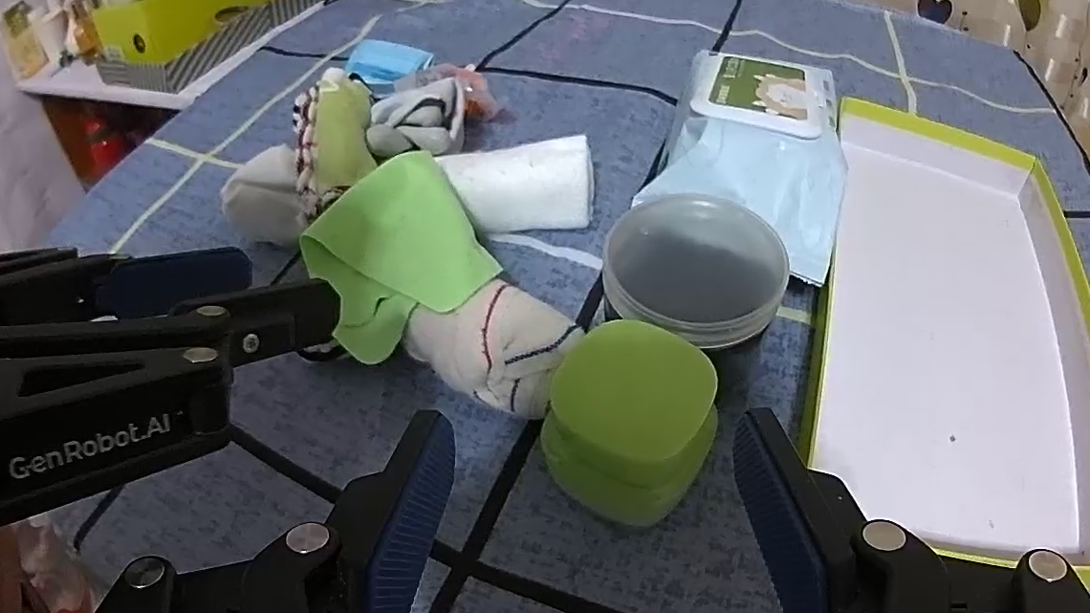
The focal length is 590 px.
1. Which horizontal direction in the frame leads the light green cloth located at (x=398, y=246) to the green round-cornered box located at (x=626, y=436)?
right
2. Which way, up or down in the image, would the light green cloth located at (x=398, y=246) have to slide to end up at the green round-cornered box located at (x=626, y=436)?
down
3. Is the green round-cornered box located at (x=626, y=436) narrower than 9 centimetres or not? Return a boolean.
True
